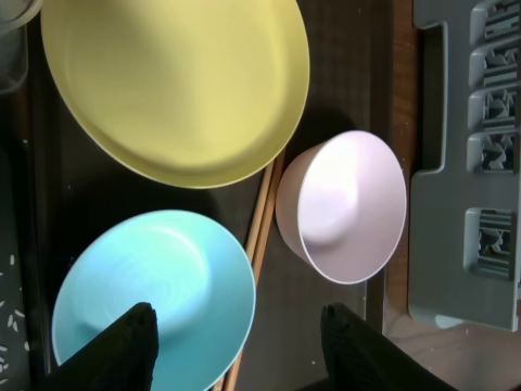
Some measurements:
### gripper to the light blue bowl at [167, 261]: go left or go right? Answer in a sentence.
Compared with the jaws, the light blue bowl is off to the left.

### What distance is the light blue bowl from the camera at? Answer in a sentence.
The photo places the light blue bowl at a depth of 24.8 centimetres.

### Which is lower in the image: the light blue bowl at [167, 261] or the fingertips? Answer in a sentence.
In the image, the fingertips appear lower than the light blue bowl at [167, 261].

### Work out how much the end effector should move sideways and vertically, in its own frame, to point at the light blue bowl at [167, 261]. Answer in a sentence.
To line the gripper up with the light blue bowl at [167, 261] in its own frame, it should move 4.8 centimetres left and 7.8 centimetres down.

